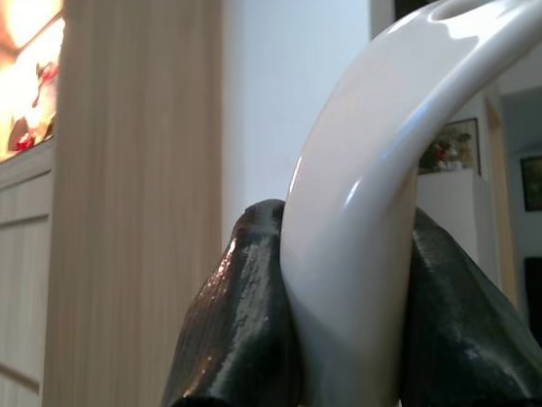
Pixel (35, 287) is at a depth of 0.753 m.
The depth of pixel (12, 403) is 0.777 m.
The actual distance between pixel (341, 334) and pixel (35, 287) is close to 0.849 m.
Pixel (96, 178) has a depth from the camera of 0.841 m.
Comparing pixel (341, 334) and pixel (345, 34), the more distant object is pixel (345, 34).
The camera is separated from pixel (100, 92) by 0.859 m.
